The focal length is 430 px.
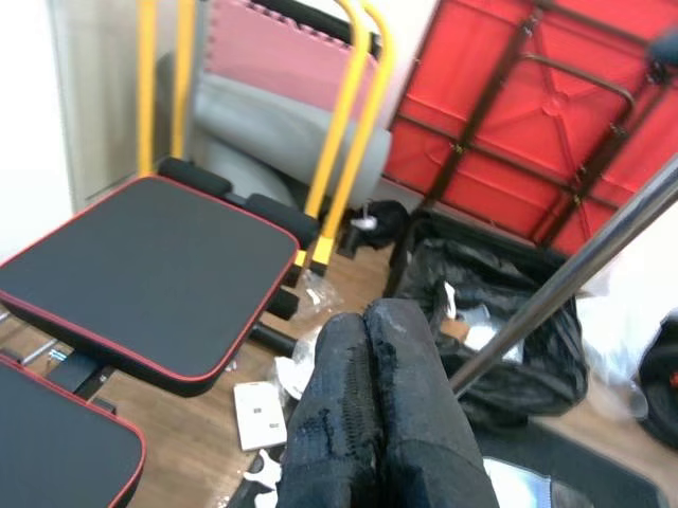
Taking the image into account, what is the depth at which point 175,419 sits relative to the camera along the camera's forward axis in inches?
30.67

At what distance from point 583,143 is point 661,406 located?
2.387ft

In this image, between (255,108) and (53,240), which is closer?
(53,240)

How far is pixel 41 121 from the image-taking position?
796mm

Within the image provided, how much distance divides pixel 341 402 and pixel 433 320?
0.846 meters

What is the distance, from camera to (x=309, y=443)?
0.067 meters

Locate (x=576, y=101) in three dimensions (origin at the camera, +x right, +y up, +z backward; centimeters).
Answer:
(58.2, 37.7, -110.2)

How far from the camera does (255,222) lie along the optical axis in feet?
1.971

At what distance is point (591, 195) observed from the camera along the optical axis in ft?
3.972

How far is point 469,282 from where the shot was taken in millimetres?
1069

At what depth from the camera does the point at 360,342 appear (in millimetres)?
82

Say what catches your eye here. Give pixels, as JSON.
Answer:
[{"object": "black bag", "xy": [498, 328]}]

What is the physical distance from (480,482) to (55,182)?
1.049m

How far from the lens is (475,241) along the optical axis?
41.92 inches

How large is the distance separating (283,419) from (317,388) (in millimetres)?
816

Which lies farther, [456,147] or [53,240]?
[456,147]

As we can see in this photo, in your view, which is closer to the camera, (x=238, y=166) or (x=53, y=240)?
(x=53, y=240)

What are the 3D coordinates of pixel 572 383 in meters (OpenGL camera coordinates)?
(0.463, -0.284, -0.888)
